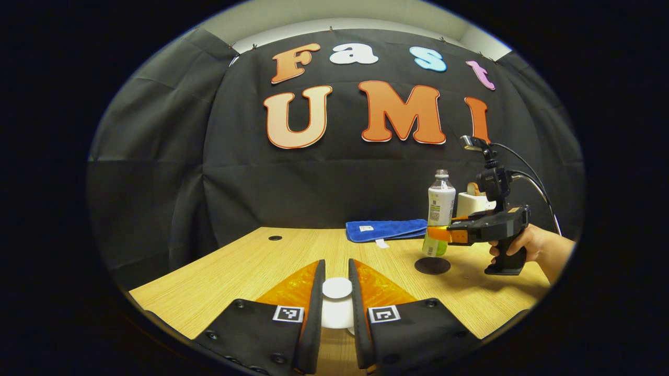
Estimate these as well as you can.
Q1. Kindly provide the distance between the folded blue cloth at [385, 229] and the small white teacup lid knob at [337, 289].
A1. ~0.532 m

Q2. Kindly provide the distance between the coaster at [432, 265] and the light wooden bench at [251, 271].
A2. ~0.464 m

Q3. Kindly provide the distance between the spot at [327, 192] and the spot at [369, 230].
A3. ~0.238 m

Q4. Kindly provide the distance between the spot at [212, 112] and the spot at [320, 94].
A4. ~0.545 m

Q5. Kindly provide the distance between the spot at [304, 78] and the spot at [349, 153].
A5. ~0.468 m

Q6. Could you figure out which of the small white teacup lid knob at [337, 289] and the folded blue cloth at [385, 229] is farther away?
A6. The folded blue cloth is deeper.

